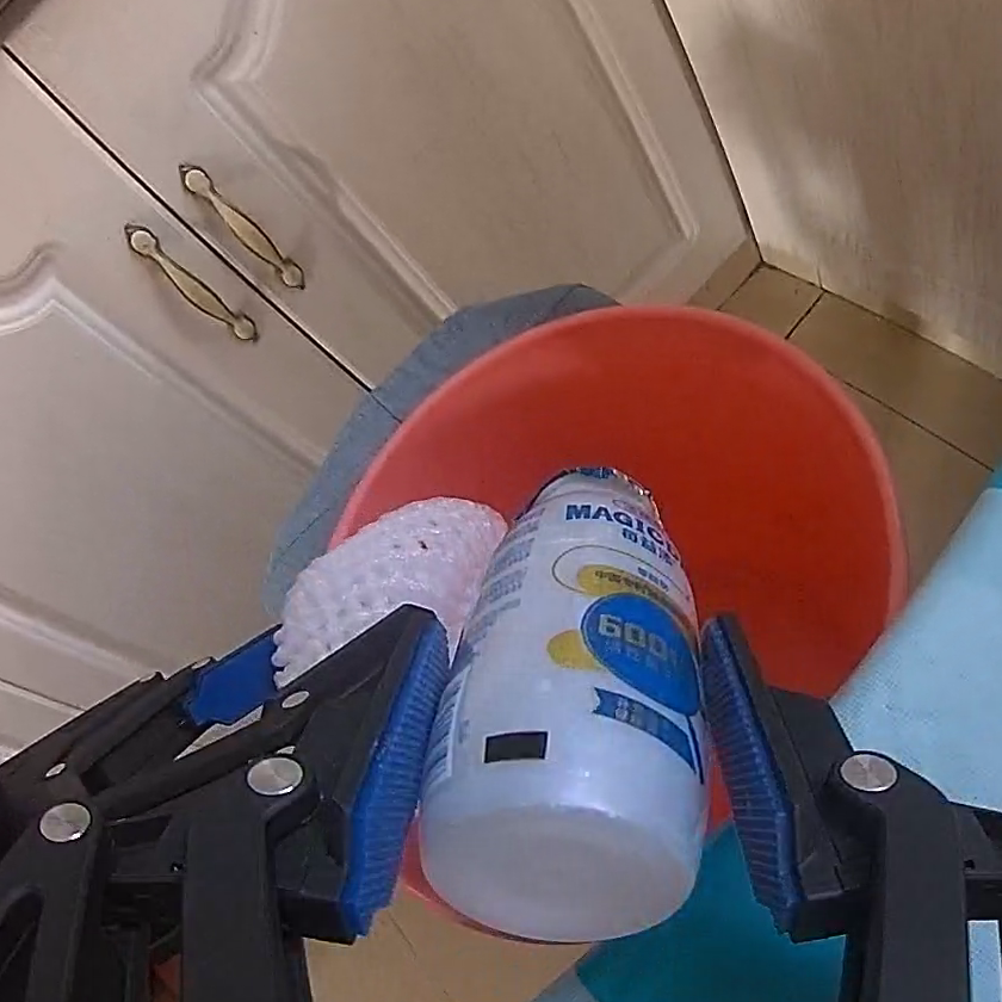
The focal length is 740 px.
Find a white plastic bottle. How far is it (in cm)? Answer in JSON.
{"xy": [567, 766], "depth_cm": 8.6}
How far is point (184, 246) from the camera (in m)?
0.43
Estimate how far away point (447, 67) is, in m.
0.48
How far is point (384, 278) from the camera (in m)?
0.55
